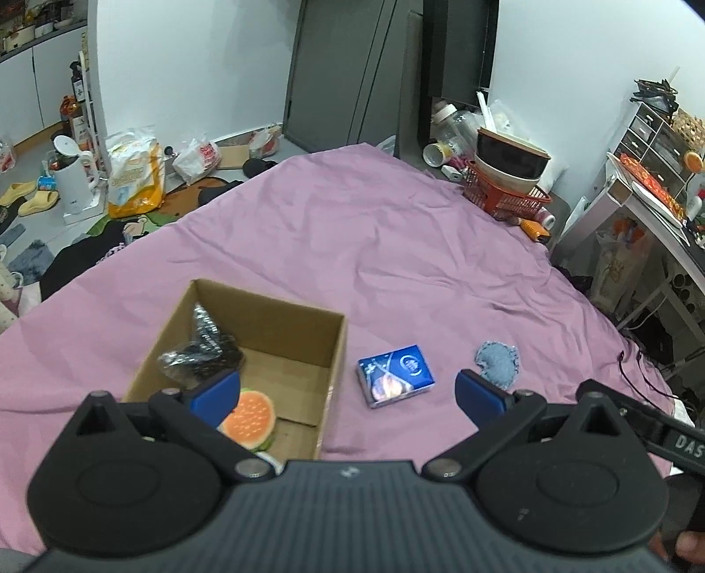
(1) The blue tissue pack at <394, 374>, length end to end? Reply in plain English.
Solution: In real life, the blue tissue pack at <394, 374> is about 7.6 cm long.
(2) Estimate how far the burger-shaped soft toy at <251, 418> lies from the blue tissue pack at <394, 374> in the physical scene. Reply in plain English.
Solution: The estimated distance from the burger-shaped soft toy at <251, 418> to the blue tissue pack at <394, 374> is 15.2 cm.
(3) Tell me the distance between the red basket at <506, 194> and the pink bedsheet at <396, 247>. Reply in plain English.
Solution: The 3D distance between the red basket at <506, 194> and the pink bedsheet at <396, 247> comes to 28.2 cm.
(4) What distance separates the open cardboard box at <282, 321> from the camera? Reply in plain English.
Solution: The estimated depth of the open cardboard box at <282, 321> from the camera is 30.8 cm.
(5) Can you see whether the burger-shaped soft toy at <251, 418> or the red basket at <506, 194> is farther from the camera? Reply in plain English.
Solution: From the camera's viewpoint, the farther of the burger-shaped soft toy at <251, 418> and the red basket at <506, 194> is the red basket.
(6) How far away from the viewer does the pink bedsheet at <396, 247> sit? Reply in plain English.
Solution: Looking through the camera, the pink bedsheet at <396, 247> is about 49.8 cm away.
